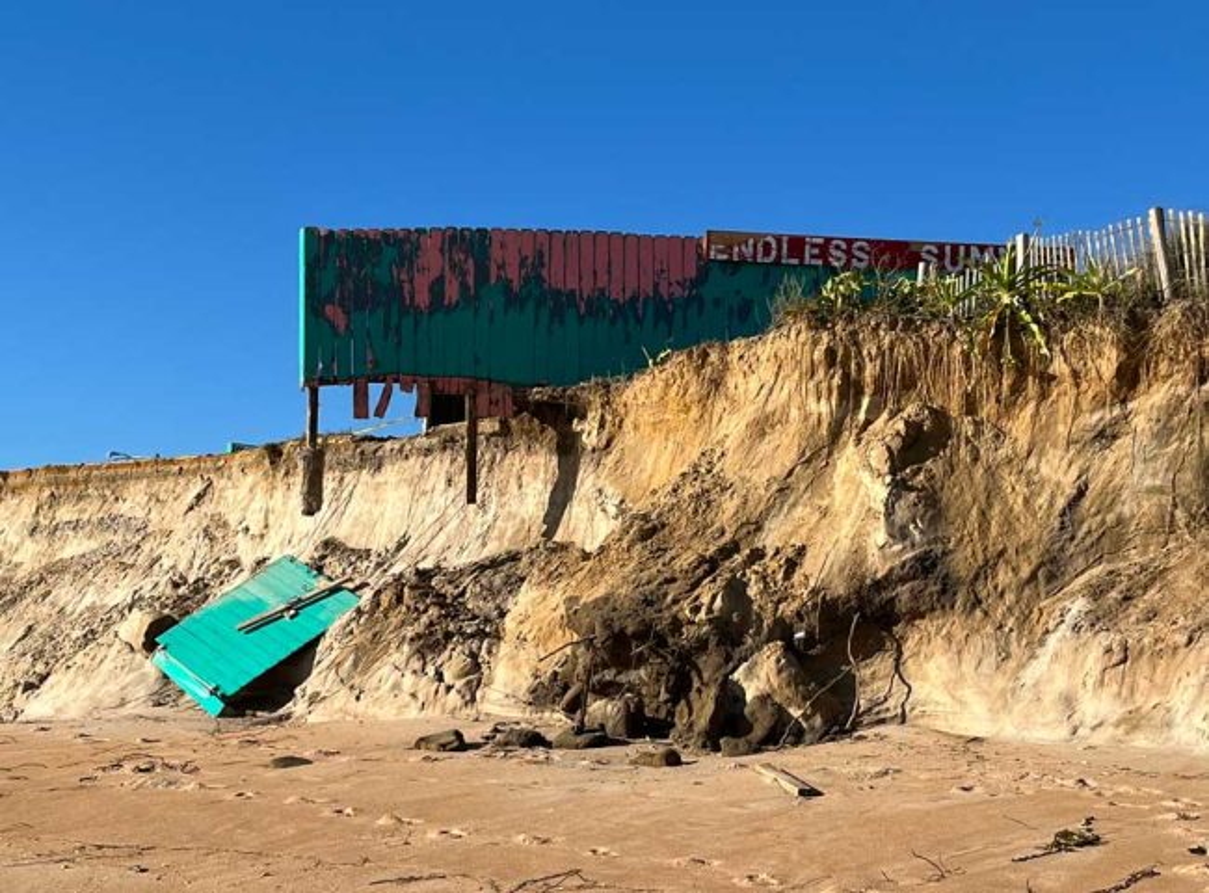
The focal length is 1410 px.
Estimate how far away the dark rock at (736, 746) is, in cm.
1111.7
